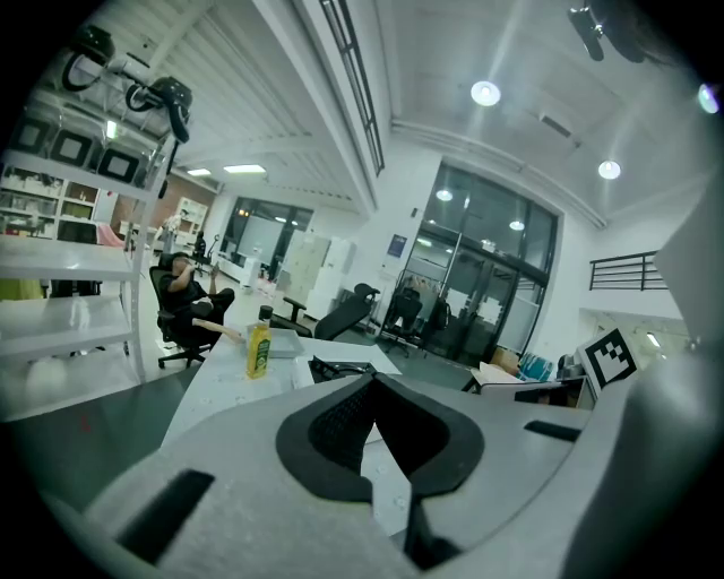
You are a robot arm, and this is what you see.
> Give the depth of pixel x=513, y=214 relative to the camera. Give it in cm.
Maybe 328.4 centimetres.
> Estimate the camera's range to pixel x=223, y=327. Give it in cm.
Pixel x=223, y=327 sits about 44.4 centimetres away.
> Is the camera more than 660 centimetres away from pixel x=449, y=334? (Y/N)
N
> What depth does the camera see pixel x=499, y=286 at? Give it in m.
Pixel x=499, y=286 sits about 3.332 metres away.
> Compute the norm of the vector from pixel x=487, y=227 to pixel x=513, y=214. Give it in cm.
My estimate is 93.3 centimetres.
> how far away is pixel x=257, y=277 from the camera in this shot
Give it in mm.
It's roughly 3900 millimetres from the lens.
